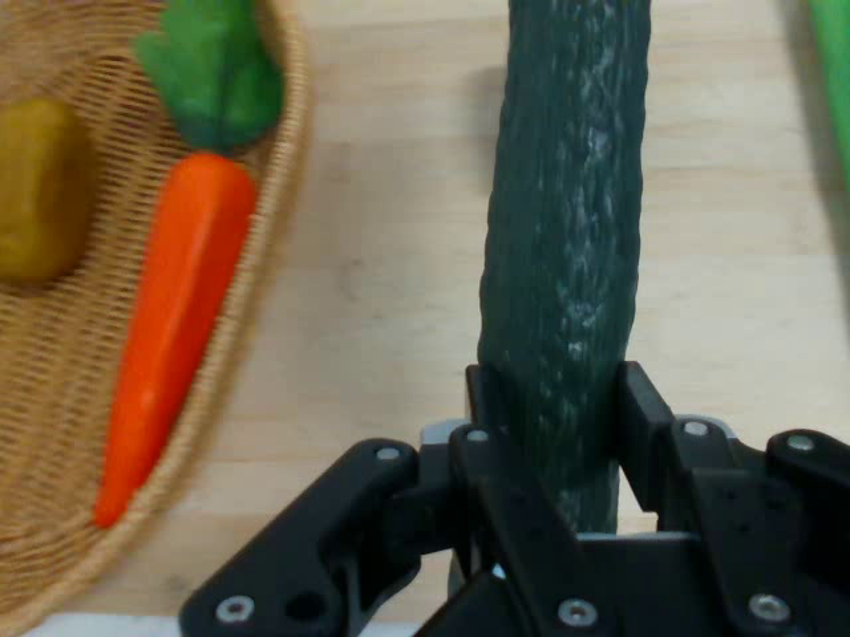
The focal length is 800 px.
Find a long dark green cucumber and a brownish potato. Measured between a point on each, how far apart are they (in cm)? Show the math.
Long dark green cucumber: pixel (571, 226), depth ≈ 17.7 cm
Brownish potato: pixel (40, 187), depth ≈ 37.9 cm
Difference in the image plane ≈ 21.6 cm
Depth difference = 37.9 − 17.7 = 20.2 cm
Total distance = √(difference in the image plane² + depth difference²) = √(21.6² + 20.2²) = 29.6 cm
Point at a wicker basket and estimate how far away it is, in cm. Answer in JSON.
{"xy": [55, 438], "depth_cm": 38.5}
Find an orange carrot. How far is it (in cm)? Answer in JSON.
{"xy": [173, 320], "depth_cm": 35.6}
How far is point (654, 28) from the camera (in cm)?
41.2
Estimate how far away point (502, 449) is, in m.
0.142
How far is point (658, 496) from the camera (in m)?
0.157
